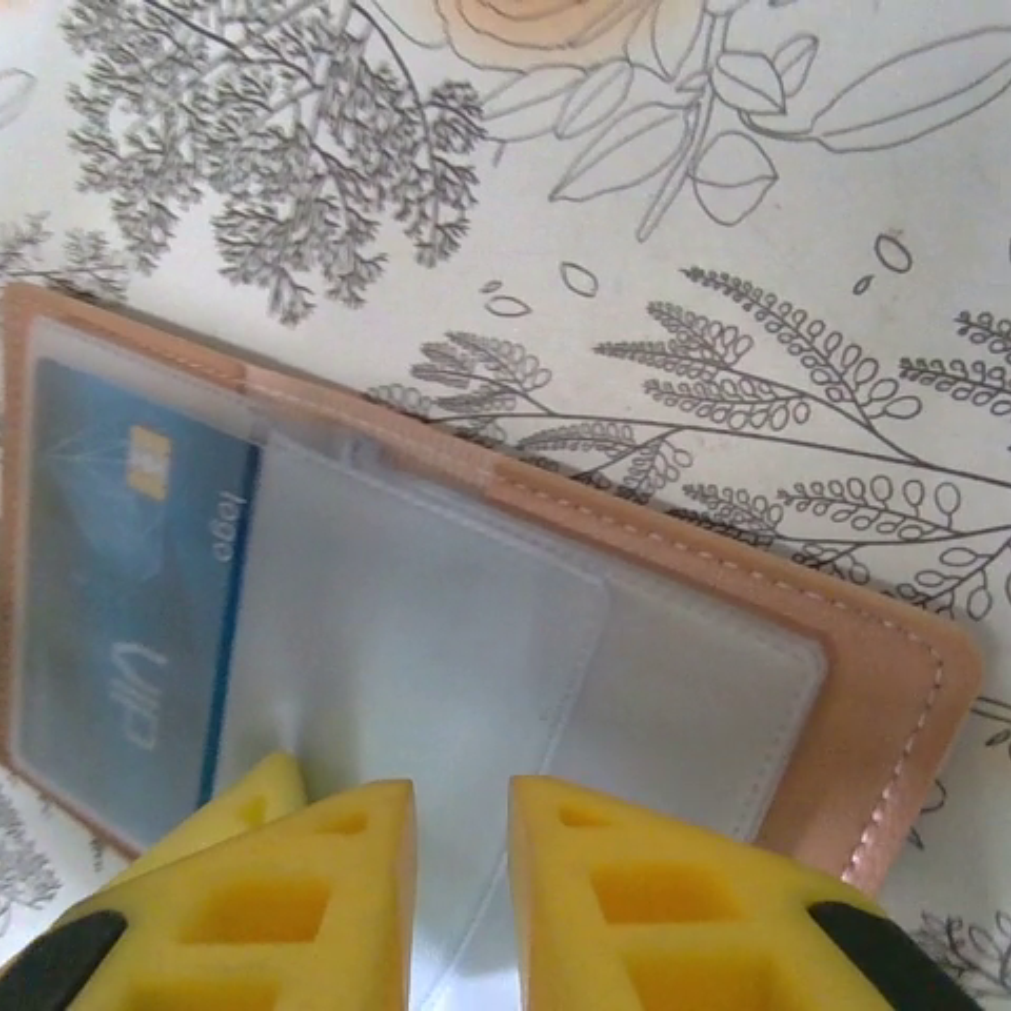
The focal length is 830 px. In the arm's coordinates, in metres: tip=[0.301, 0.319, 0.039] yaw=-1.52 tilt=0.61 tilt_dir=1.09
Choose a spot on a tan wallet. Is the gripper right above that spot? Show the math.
Tan wallet: pixel (898, 685)
Going straight down, the gripper lands at: (546, 744)
Offset right in the image: about 0.042 m
Offset up in the image: about 0.015 m
Image right, in the arm's axes = (cos(yaw), sin(yaw)) = (cos(-1.52), sin(-1.52)) = (0.051, -0.999)
Image up, in the arm's axes = (-sin(yaw), cos(yaw)) = (0.999, 0.051)
Move = offset right * image right + offset up * image up = 0.042 * (0.051, -0.999) + 0.015 * (0.999, 0.051) = (0.017, -0.041) m
Goal = tip + move = (0.301, 0.319) + (0.017, -0.041) = (0.318, 0.278) m
Length of the move = sqrt(0.017^2 + (-0.041)^2) = 0.044 m
Lined up (within 0.02 m)? 0.044 >= 0.02, so no
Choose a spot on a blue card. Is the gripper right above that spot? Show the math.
Blue card: pixel (140, 489)
Going straight down, the gripper lands at: (546, 744)
Offset right in the image: about -0.077 m
Offset up in the image: about 0.031 m
Image right, in the arm's axes = (cos(yaw), sin(yaw)) = (cos(-1.52), sin(-1.52)) = (0.051, -0.999)
Image up, in the arm's axes = (-sin(yaw), cos(yaw)) = (0.999, 0.051)
Move = offset right * image right + offset up * image up = -0.077 * (0.051, -0.999) + 0.031 * (0.999, 0.051) = (0.027, 0.079) m
Goal = tip + move = (0.301, 0.319) + (0.027, 0.079) = (0.328, 0.398) m
Length of the move = sqrt(0.027^2 + 0.079^2) = 0.083 m
Lined up (within 0.02 m)? 0.083 >= 0.02, so no
